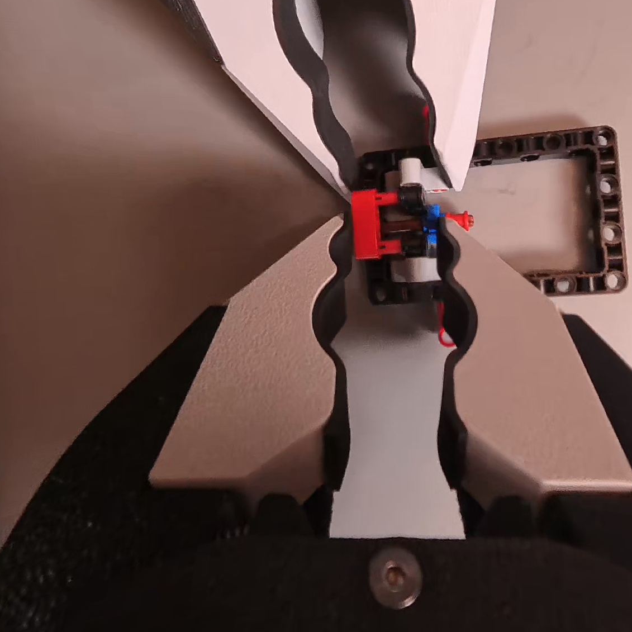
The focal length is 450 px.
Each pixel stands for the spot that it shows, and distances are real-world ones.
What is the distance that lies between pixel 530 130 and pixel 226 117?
0.391ft

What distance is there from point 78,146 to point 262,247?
0.092 m

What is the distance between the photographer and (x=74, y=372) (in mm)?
221

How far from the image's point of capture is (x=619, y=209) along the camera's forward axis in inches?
5.18

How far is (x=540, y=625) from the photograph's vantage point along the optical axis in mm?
47

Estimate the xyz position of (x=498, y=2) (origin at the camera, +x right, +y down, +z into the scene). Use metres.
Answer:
(0.066, -0.115, 0.141)

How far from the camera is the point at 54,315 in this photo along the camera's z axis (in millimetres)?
221

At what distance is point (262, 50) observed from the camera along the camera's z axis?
11.9 centimetres

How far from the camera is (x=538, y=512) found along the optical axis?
0.064 metres

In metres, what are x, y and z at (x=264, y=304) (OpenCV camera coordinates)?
(-0.010, -0.004, 0.099)

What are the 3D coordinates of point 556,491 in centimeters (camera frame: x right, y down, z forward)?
(3.4, 2.4, 6.1)

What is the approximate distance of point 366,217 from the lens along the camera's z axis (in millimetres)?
144

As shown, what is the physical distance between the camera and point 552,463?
2.48 inches

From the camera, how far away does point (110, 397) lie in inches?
8.56
